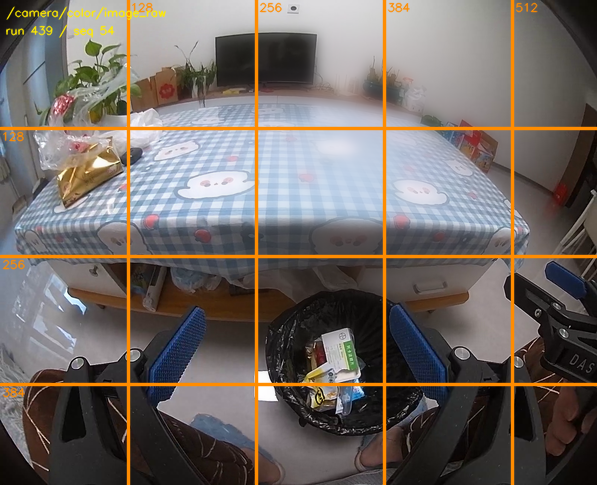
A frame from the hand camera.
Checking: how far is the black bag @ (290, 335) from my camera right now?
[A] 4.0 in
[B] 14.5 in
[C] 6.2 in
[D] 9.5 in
[B] 14.5 in
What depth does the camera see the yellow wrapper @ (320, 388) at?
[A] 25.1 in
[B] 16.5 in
[B] 16.5 in
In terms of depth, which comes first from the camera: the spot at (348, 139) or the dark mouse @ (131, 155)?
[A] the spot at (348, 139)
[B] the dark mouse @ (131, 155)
[B] the dark mouse @ (131, 155)
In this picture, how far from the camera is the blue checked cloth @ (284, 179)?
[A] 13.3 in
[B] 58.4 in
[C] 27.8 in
[A] 13.3 in
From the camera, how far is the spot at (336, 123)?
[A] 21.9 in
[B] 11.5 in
[A] 21.9 in
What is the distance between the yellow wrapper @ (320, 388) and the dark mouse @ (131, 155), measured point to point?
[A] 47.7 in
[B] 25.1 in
[B] 25.1 in
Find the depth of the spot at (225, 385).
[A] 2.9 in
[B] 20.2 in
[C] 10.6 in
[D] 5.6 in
[B] 20.2 in
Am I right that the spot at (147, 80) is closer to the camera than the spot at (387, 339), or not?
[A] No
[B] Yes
[A] No
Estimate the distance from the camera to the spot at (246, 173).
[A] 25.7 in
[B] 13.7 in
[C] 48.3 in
[B] 13.7 in
